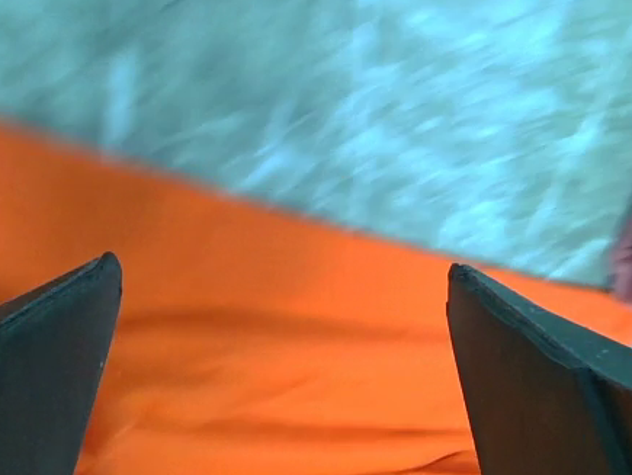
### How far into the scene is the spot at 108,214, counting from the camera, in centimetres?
19.2 cm

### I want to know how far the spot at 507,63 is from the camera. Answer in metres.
0.276 m

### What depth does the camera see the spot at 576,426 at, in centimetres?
8.0 cm

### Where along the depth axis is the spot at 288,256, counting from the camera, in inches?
9.5 in

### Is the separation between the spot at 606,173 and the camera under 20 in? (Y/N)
Y

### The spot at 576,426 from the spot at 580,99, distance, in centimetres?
28.5 cm

